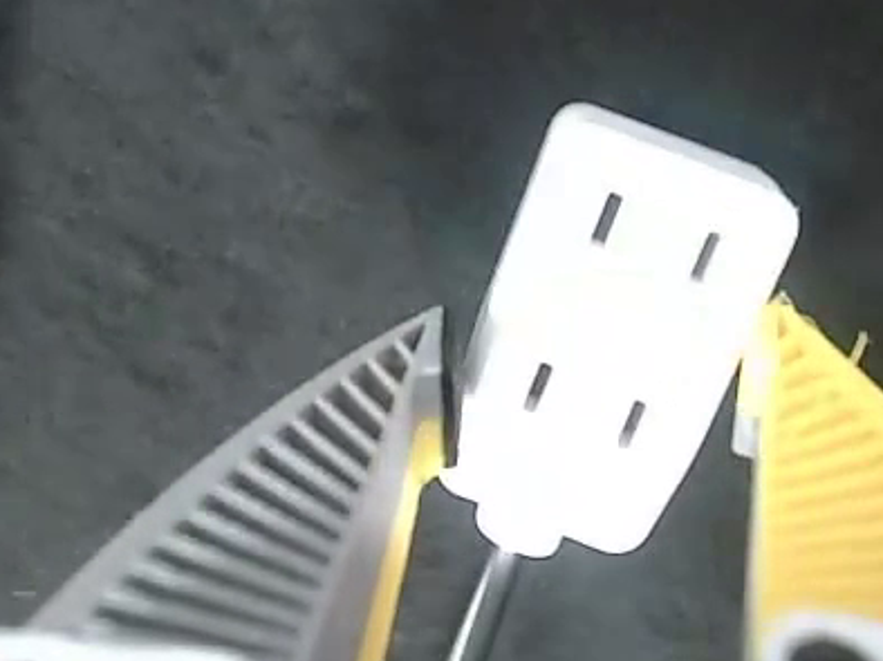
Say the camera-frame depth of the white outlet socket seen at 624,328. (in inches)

5 inches

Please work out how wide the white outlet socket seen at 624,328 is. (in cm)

3 centimetres

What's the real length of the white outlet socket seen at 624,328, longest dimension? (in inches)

2 inches

